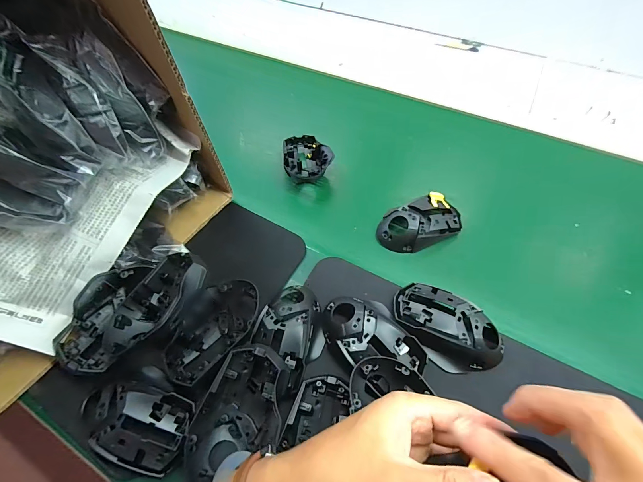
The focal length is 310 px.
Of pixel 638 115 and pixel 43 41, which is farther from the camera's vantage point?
pixel 638 115

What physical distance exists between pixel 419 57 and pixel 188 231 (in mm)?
641

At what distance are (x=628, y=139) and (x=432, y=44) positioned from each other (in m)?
0.438

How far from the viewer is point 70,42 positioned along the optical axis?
290 millimetres

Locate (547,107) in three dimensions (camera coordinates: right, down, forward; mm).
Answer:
(427, -253, 582)

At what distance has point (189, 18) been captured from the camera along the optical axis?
0.827 metres

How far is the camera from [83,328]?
1.060 feet

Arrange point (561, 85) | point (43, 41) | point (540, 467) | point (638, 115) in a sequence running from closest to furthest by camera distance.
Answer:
point (540, 467) → point (43, 41) → point (638, 115) → point (561, 85)

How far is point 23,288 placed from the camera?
0.300m

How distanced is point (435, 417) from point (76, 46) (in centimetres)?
43.2

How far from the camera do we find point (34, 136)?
0.297 meters

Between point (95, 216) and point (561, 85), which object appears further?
point (561, 85)

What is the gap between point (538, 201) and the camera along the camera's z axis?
0.694m

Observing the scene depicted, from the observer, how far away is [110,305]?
0.344 m

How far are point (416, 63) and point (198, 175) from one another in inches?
22.19

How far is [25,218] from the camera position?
28.1cm

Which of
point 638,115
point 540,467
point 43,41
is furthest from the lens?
point 638,115

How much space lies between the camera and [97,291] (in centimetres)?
32.5

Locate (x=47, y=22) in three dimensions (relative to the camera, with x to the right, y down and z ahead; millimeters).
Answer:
(-278, -222, 312)

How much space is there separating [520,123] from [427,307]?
456mm

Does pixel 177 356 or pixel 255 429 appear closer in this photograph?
pixel 255 429

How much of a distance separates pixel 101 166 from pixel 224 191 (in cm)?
15.3

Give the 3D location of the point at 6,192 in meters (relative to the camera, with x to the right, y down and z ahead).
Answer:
(-0.281, -0.043, 0.275)
